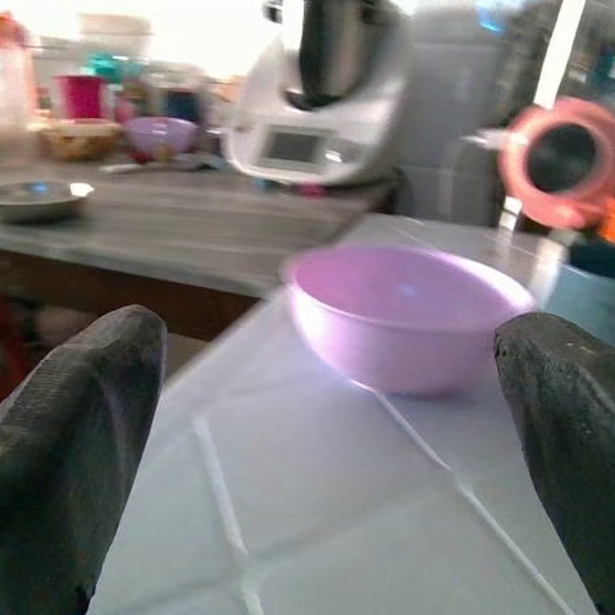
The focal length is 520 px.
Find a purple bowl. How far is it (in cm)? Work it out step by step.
Position in the image: (146, 133)
Edge pixels: (128, 137), (195, 137)
Size in pixels = 195 - 128 = 67 px
Actual size ~ 13.2 cm
Depth = focal length * actual size / size in pixels = 520 * 13.2 / 67 = 102.4 cm
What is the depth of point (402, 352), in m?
0.270
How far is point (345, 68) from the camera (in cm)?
84.5
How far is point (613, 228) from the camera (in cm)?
60.1
